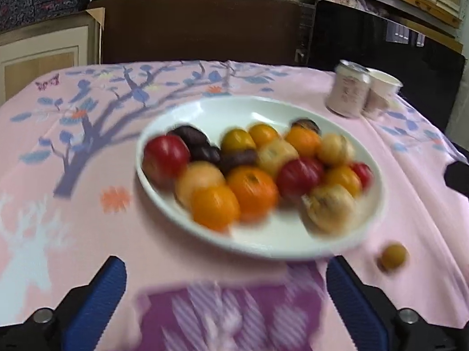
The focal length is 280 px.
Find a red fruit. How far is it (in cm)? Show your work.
Location: (302, 173)
Endpoints: (292, 160), (307, 193)
Apparent size = √((307 − 292)² + (193 − 160)²) = 36 px
Actual size ≈ 3.1 cm
Depth = focal length × actual size / apparent size = 280 × 3.1 / 36 = 24.1 cm
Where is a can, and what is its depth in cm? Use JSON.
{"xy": [346, 97], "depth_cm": 41.8}
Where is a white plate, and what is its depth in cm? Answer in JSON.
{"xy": [282, 236], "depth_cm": 22.5}
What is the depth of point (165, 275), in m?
0.197
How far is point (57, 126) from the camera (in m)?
0.337
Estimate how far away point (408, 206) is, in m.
0.279
